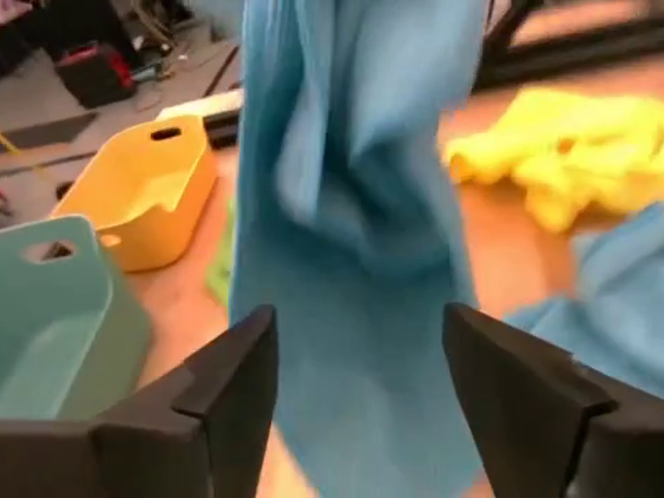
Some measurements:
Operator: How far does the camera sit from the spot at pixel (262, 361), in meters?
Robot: 0.08 meters
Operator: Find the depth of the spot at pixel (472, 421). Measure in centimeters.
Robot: 9 centimeters
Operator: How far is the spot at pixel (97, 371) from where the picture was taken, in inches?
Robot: 13 inches
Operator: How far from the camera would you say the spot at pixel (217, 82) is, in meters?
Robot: 3.36 meters
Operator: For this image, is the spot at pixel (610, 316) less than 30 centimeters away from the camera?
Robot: Yep
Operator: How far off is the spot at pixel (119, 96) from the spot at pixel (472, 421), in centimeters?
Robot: 438 centimeters
